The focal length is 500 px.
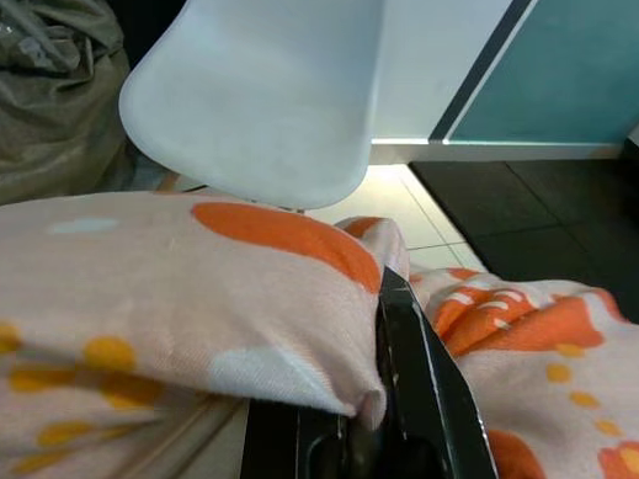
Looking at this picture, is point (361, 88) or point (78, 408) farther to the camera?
point (361, 88)

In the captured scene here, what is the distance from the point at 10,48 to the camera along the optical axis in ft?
2.332

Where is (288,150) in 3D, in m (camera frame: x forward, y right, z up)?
(0.837, -0.051, 0.148)

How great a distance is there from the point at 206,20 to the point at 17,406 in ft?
3.043

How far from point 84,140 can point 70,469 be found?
2.915 feet

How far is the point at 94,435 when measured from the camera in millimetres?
76

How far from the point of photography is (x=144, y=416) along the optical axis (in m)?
0.078

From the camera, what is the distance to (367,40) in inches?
35.80

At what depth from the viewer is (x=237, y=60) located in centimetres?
91.1

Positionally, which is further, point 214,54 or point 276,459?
point 214,54

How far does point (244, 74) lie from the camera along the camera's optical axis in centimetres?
90.6

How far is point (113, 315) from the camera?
65 millimetres

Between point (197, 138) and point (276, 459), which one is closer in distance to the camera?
point (276, 459)

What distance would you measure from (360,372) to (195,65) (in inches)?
34.91

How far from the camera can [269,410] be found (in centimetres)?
6.6

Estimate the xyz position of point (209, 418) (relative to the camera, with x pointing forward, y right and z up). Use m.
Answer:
(0.077, -0.017, -0.027)

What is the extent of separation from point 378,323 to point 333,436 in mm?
16

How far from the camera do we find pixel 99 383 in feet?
0.234

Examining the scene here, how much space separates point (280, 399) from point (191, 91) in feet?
2.762

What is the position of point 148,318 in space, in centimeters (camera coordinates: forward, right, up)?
(6.6, -2.2, -1.0)

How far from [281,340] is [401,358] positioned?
17mm
